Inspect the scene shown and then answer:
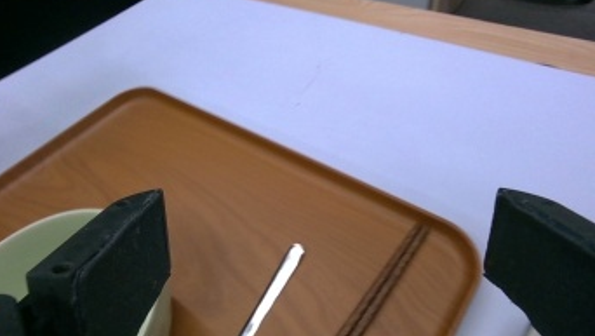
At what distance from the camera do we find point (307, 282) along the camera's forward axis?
240mm

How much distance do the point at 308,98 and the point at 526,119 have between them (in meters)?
0.190

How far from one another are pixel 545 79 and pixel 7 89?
0.593 meters

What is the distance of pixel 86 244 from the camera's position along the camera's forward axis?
0.068 metres

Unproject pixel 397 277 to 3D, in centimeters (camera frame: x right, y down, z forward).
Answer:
(6.2, 6.8, 23.2)

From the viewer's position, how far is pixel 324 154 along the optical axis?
318mm

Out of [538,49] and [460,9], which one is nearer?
[538,49]

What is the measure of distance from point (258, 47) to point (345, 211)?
0.259m

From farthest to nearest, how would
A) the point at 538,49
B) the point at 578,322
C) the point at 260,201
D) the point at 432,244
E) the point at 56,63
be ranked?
the point at 56,63 > the point at 538,49 > the point at 260,201 > the point at 432,244 > the point at 578,322

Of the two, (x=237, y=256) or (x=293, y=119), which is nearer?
(x=237, y=256)

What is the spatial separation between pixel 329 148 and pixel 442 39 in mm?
220

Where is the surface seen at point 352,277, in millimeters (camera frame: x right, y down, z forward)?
(35, 70, 238)

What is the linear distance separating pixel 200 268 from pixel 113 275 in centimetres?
19.5

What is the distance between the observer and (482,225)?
0.834 feet

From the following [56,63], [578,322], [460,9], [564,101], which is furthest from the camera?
[460,9]

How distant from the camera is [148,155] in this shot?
1.123 ft

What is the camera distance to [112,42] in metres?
0.510

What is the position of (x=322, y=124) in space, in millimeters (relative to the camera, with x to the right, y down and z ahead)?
(23, -39, 343)

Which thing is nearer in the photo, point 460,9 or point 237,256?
point 237,256

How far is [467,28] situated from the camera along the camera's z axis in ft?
1.451

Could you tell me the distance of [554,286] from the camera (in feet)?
0.245

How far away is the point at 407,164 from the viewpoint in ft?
0.980

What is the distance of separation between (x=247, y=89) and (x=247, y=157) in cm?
10.2
